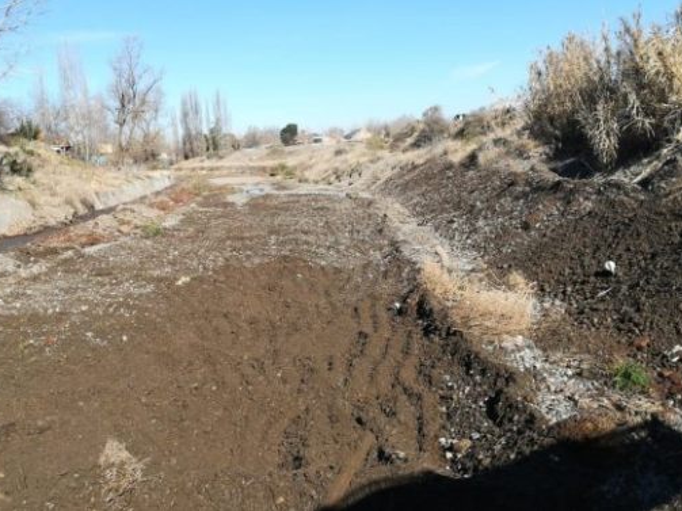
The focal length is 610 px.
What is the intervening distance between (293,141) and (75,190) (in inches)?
1898

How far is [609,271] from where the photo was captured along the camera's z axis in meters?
7.16

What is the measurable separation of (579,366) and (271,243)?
8.08 m

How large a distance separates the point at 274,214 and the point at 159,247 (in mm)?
5487

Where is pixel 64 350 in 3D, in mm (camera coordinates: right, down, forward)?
(-2942, 1009, 6491)

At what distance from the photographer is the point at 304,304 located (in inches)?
326

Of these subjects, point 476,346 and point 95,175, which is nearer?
point 476,346

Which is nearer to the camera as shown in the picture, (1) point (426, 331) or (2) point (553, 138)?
(1) point (426, 331)

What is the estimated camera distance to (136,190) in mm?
27948

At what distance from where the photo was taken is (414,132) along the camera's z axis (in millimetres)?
37722

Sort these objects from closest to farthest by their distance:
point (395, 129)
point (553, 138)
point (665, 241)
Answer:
point (665, 241) < point (553, 138) < point (395, 129)

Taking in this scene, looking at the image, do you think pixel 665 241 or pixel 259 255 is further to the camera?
pixel 259 255

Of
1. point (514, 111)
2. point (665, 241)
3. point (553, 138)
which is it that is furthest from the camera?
point (514, 111)

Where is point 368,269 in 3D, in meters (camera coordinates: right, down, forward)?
(0.45, 0.22, 10.16)

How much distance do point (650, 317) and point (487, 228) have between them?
5215 millimetres

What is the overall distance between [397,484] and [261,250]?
8194 millimetres

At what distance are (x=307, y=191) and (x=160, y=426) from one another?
1906cm

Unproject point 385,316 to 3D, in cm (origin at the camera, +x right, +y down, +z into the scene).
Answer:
(56, 76, 766)

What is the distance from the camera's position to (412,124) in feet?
142

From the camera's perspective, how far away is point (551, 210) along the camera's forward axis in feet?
32.1

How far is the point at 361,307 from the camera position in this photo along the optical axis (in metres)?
8.09

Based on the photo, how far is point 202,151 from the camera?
66761mm

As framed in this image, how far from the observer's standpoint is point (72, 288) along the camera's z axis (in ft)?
29.5
